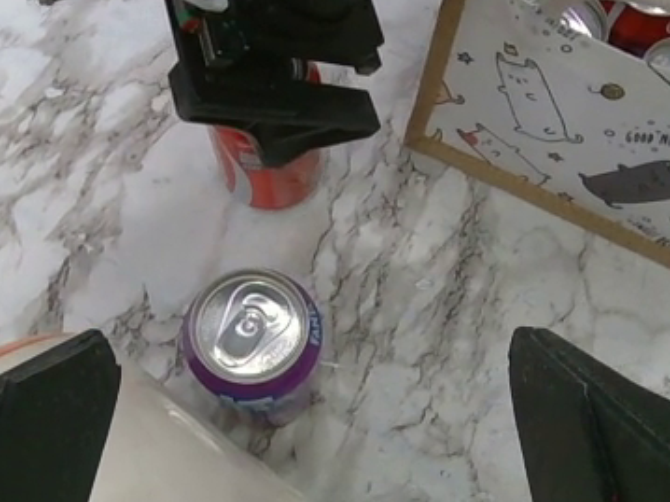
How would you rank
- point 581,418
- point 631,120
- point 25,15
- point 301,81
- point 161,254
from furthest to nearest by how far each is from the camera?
point 25,15, point 161,254, point 631,120, point 301,81, point 581,418

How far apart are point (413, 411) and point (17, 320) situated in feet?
0.806

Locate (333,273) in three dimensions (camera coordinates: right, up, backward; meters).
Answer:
(-0.001, -0.014, -0.460)

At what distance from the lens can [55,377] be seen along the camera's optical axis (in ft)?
0.392

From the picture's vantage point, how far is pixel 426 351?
1.457ft

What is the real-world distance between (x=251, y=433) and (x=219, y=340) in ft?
0.383

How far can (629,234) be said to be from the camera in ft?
1.532

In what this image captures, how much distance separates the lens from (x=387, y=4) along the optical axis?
53.2cm

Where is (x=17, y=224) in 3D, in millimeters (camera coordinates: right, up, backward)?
(-202, 17, -468)

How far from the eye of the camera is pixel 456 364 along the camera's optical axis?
442mm

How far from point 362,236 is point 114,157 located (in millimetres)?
172

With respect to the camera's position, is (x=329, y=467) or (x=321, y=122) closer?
(x=321, y=122)

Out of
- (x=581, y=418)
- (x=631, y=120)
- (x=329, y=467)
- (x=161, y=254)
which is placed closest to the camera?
(x=581, y=418)

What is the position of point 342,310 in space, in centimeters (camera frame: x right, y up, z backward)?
(0.5, -3.7, -45.2)

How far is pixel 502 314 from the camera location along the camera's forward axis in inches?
17.84

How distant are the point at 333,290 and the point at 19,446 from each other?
0.353 meters

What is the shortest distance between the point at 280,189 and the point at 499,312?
0.155 metres

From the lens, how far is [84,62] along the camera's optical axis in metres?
0.510

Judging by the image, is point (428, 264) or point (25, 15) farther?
point (25, 15)

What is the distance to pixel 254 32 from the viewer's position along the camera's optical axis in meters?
0.281

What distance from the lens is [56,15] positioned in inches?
20.62

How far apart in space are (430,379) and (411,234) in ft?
0.309

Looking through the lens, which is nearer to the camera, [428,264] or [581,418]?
[581,418]
